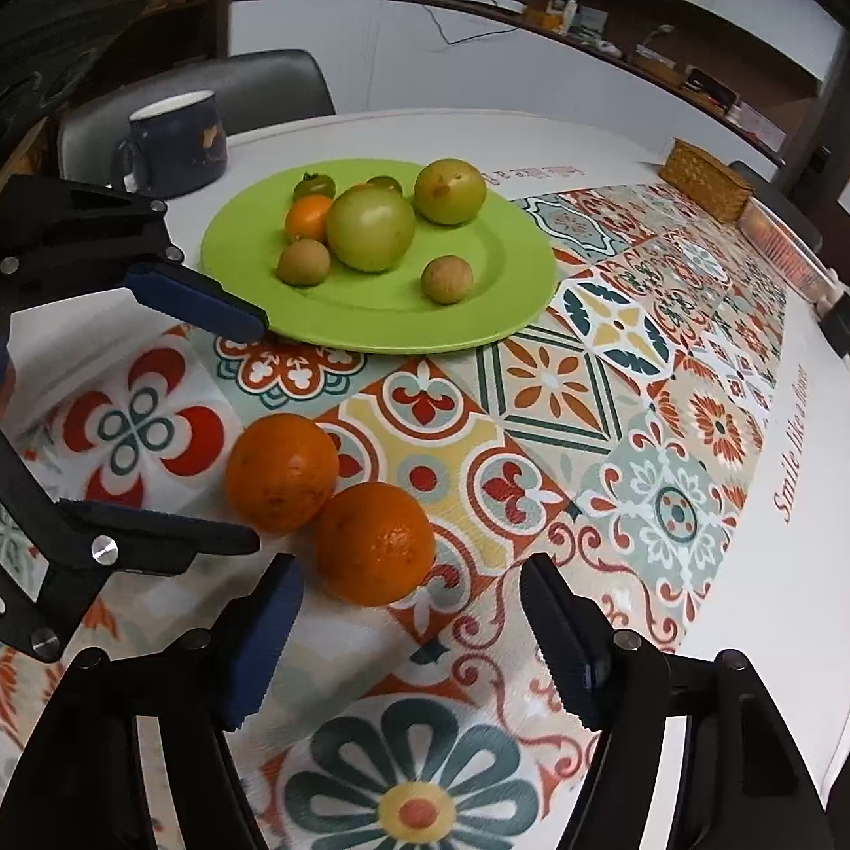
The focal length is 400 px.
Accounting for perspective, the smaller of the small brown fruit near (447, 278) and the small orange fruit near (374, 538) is the small brown fruit.
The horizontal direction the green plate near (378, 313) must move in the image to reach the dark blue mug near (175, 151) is left.
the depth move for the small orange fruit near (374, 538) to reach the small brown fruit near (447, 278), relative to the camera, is farther
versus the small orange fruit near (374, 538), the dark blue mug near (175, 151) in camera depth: farther
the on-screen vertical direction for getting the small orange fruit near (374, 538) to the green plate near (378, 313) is up
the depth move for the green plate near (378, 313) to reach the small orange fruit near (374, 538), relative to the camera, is closer
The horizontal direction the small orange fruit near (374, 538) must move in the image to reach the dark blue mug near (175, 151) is left.
